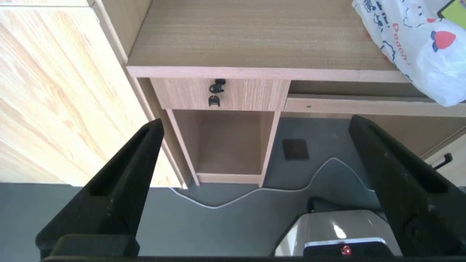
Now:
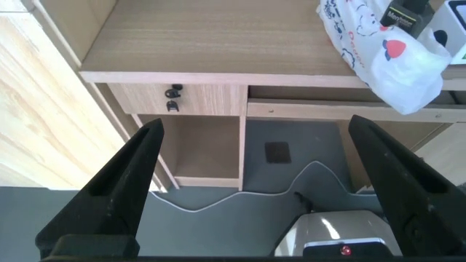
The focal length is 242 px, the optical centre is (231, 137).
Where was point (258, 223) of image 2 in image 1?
[279, 219]
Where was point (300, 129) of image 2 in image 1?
[317, 127]
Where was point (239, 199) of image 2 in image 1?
[259, 195]
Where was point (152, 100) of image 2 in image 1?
[192, 95]
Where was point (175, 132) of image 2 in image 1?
[197, 129]
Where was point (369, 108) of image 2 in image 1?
[407, 103]
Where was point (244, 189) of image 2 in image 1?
[264, 186]
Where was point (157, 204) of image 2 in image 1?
[178, 200]
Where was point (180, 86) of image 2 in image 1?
[224, 81]
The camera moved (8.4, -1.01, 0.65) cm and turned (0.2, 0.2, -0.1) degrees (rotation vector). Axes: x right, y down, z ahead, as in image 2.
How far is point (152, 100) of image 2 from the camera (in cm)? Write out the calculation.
Match in image 1: (192, 95)
Lens distortion: small
Without the rotation = (192, 95) rotated by (-0.2, -0.2, 0.1) degrees = (191, 96)
Parallax in x = 191 − 152 = 39 px
Pixels from centre = 191 − 231 = -40 px
Depth = (focal length × move right − pixels from centre × move ahead) ÷ parallax = (242 × 8.4 − (-40) × 0.65) ÷ 39 = (2032.8 − (-26)) ÷ 39 = 2058.8 ÷ 39 = 52.8 cm
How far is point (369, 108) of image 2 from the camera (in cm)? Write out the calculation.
Match in image 1: (407, 103)
Lens distortion: small
Without the rotation = (407, 103) rotated by (-0.2, -0.2, 0.1) degrees = (406, 104)
Parallax in x = 406 − 369 = 37 px
Pixels from centre = 406 − 231 = 175 px
Depth = (focal length × move right − pixels from centre × move ahead) ÷ parallax = (242 × 8.4 − 175 × 0.65) ÷ 37 = (2032.8 − 113.75) ÷ 37 = 1919.05 ÷ 37 = 51.9 cm
